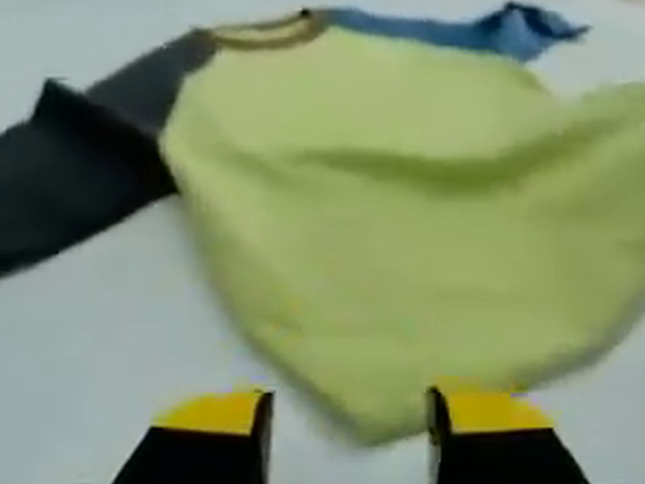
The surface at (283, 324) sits 194 millimetres from the camera.
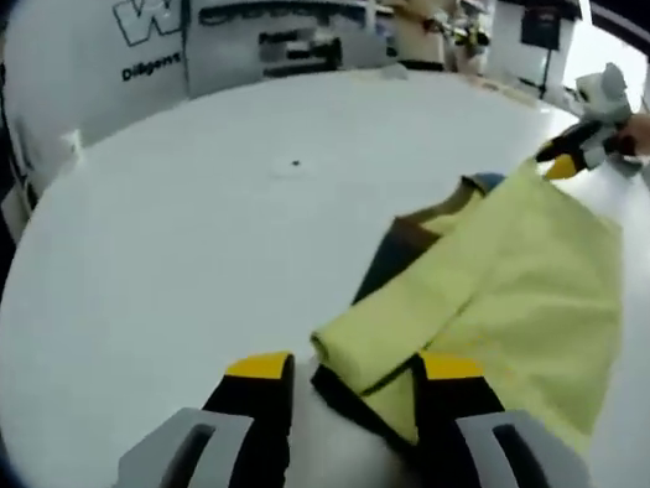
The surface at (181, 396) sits 118 millimetres from the camera.
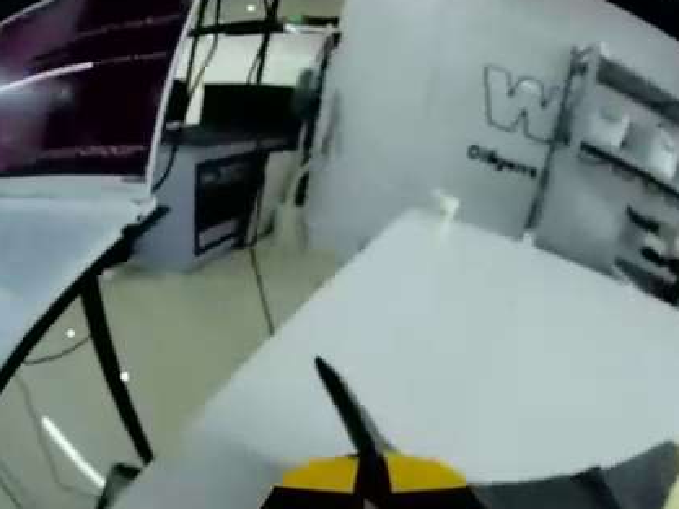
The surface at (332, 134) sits 2502 millimetres from the camera.
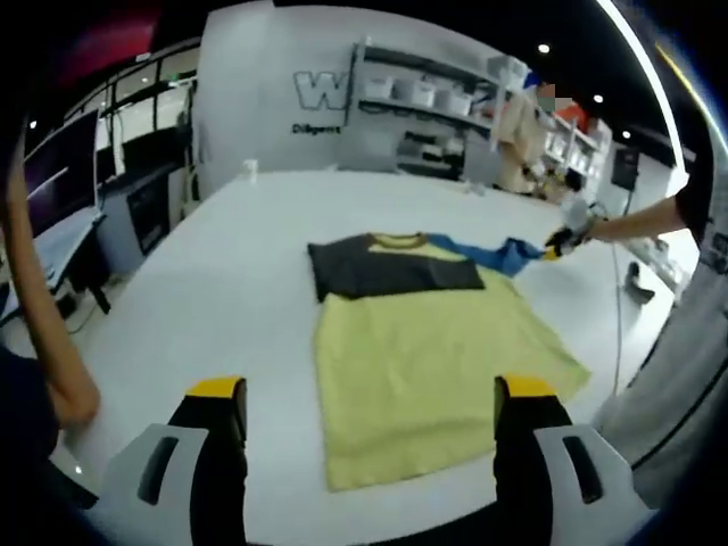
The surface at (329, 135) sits 2377 millimetres from the camera.
